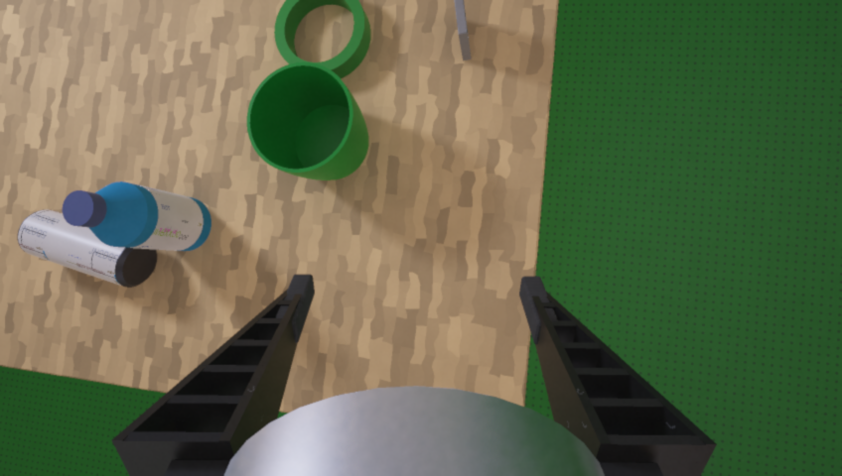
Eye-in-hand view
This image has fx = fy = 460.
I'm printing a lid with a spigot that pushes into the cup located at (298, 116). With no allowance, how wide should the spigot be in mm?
~94 millimeters
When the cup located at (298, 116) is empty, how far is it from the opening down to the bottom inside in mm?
~77 millimeters
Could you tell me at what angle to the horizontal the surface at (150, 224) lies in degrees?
~89°
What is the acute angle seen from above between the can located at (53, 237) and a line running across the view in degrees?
~16°
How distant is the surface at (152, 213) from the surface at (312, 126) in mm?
~175 millimeters
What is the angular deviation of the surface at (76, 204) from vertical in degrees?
~90°
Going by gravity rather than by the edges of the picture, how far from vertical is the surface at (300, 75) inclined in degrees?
~3°
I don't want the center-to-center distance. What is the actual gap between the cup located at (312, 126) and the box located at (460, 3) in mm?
~111 millimeters
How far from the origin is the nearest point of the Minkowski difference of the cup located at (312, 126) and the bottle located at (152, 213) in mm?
~109 millimeters
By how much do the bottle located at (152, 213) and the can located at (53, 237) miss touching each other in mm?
~5 millimeters
